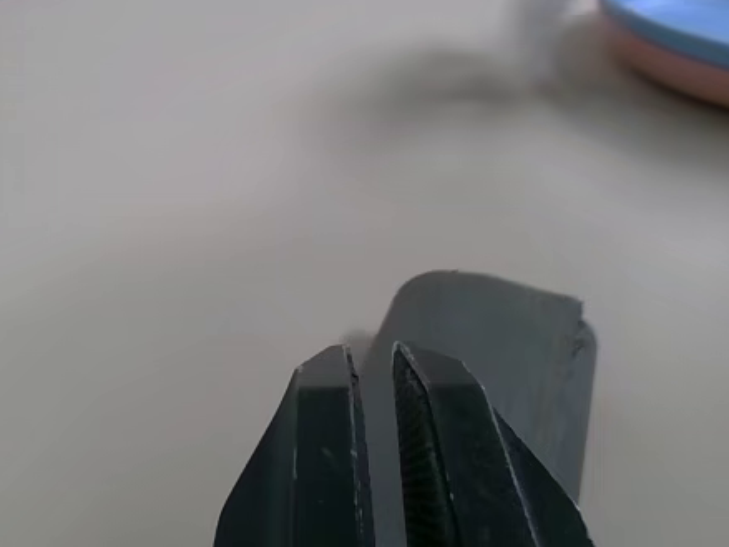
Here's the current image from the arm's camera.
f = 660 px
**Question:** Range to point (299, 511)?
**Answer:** 6.1 centimetres

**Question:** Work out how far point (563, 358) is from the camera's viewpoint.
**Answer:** 17.1 centimetres

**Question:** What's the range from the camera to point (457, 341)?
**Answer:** 17.7 centimetres

